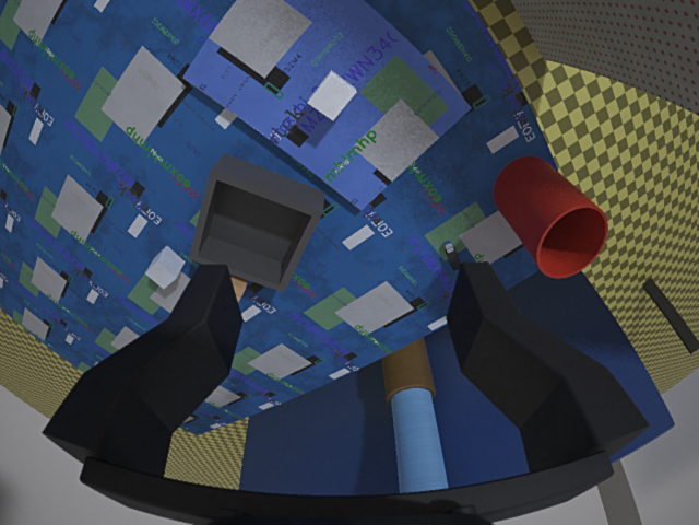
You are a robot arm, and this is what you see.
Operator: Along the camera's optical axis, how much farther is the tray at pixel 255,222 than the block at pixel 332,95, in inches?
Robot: ~4.2 inches
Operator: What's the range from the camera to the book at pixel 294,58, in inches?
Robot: ~9.9 inches
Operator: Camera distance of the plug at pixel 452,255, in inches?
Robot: ~15.2 inches
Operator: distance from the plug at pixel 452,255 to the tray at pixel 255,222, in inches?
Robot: ~9.0 inches
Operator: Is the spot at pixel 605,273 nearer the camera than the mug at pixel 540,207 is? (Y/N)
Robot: N
